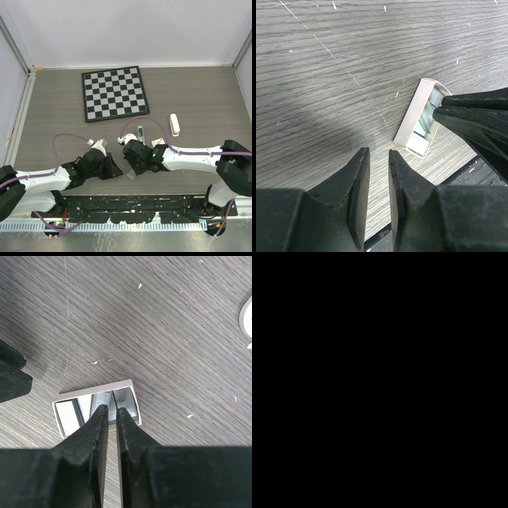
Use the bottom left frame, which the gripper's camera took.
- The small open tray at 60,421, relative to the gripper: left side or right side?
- Left
